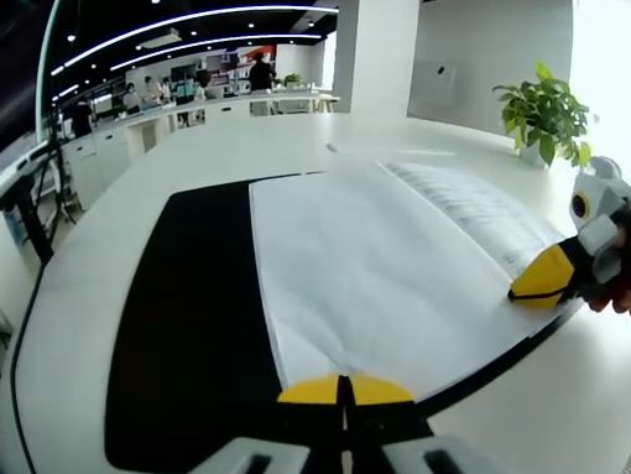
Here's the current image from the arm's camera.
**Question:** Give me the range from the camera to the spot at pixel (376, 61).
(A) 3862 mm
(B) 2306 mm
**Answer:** (B)

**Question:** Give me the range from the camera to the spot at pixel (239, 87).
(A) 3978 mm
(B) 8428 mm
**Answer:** (A)

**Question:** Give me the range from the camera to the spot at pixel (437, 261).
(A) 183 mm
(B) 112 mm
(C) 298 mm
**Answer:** (A)

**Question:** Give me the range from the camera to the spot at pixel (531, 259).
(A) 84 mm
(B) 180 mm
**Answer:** (B)

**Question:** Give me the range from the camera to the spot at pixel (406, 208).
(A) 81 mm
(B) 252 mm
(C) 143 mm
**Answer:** (B)

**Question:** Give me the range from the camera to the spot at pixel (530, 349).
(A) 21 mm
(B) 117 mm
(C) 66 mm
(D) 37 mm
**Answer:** (B)

